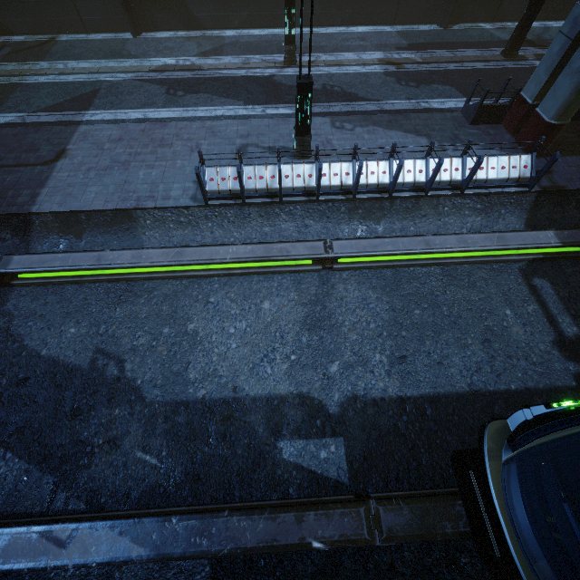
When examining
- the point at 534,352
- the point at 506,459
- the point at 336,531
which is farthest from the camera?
the point at 534,352

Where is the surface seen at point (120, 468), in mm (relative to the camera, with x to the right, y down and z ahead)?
(-3811, 4036, 6539)

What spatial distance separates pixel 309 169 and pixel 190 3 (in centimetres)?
1504

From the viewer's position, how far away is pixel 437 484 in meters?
6.37

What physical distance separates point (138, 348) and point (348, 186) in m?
8.01

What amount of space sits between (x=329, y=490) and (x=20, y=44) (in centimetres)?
2577

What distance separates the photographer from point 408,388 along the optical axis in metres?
7.43

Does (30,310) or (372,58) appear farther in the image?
(372,58)

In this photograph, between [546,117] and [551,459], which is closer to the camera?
[551,459]

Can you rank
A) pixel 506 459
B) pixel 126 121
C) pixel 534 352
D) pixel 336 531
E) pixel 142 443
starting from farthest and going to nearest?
pixel 126 121 > pixel 534 352 > pixel 142 443 > pixel 336 531 > pixel 506 459

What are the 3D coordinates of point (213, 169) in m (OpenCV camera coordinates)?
(-2.44, -3.85, 9.23)

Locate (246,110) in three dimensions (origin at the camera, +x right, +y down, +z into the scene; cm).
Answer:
(-188, -770, 1241)

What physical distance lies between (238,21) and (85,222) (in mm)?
15677

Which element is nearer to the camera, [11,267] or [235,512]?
[235,512]

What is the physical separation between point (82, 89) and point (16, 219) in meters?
8.11

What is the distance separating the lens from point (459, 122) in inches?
466

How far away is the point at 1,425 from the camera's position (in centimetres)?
702

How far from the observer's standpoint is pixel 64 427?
6992mm

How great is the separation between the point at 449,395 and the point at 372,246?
4594mm

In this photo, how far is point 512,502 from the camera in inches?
156

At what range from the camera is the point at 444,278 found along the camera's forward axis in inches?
361

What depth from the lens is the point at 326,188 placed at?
373 inches

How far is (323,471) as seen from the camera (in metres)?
6.50
